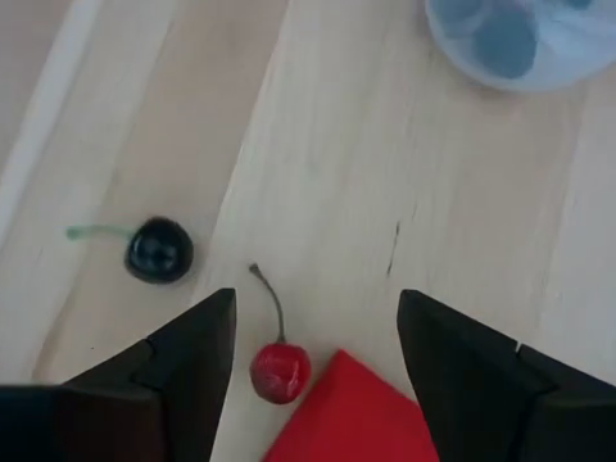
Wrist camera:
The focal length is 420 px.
If I stand where the camera is, which way do I move my hand to go from the red cherry located at (280, 366) to the dark cherry located at (159, 249), left or right?
Answer:
left
If I drag the dark cherry located at (159, 249) straight toward the red cherry located at (280, 366), which way does it move in the image, left or right?
Answer:
right
